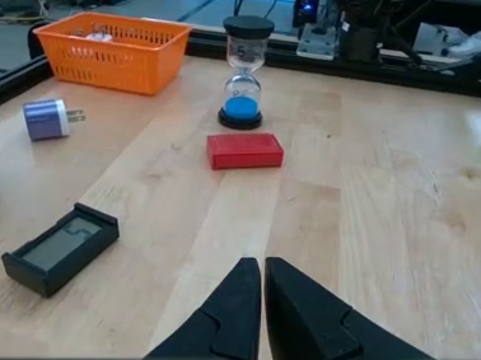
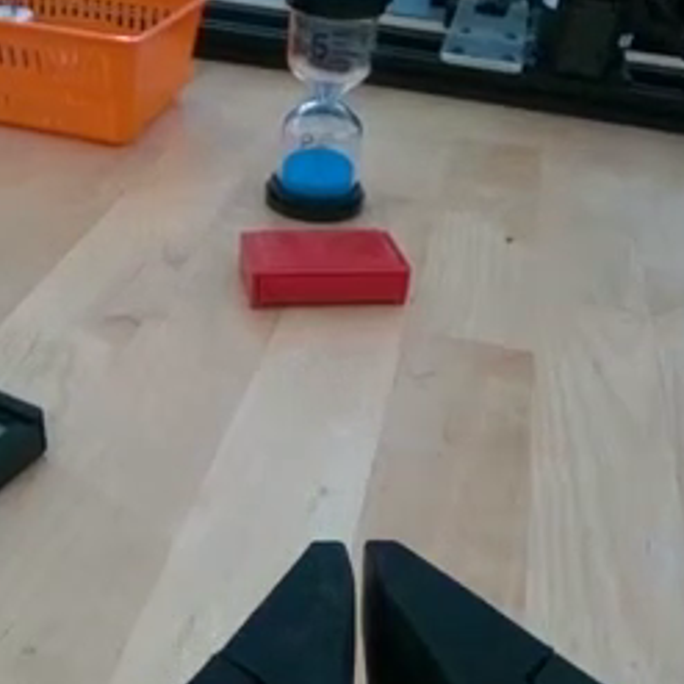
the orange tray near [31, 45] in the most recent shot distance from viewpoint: 0.427 m
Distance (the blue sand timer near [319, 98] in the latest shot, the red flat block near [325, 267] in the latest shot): 0.095 m
